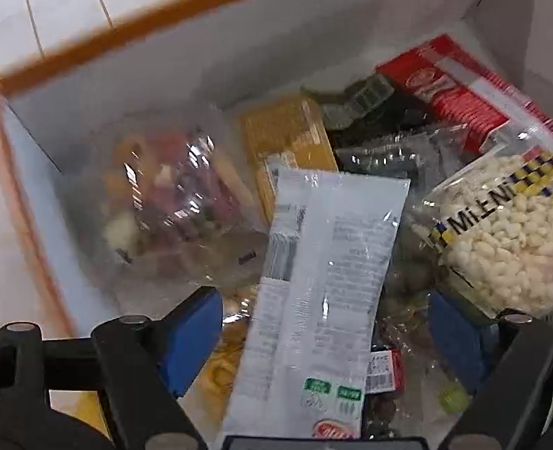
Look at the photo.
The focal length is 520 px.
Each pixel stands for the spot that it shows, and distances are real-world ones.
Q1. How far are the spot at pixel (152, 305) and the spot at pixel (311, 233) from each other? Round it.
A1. approximately 3 in

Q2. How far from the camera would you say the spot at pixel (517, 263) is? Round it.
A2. approximately 8 in

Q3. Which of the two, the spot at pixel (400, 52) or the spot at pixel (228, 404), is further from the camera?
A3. the spot at pixel (400, 52)

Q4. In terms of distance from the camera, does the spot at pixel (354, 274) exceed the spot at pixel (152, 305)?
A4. no

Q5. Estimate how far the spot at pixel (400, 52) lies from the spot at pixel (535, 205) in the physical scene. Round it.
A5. approximately 6 in

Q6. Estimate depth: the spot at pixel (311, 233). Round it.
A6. approximately 9 in

